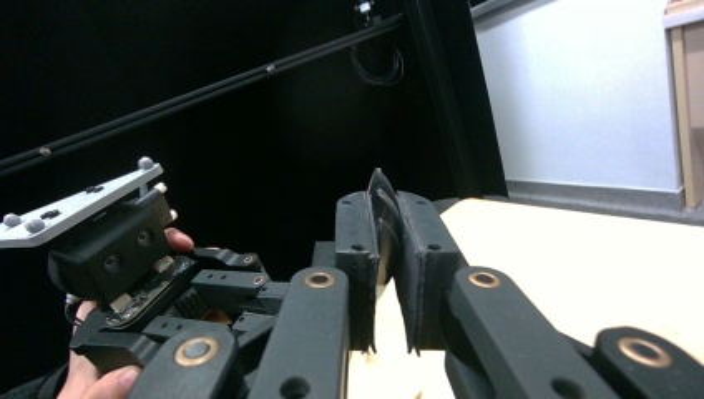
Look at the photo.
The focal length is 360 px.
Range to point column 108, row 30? About 105.4 centimeters.
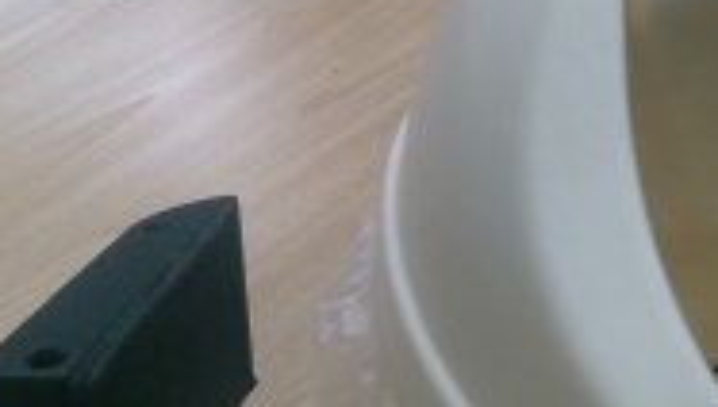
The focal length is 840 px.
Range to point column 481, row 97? About 8.7 centimeters.
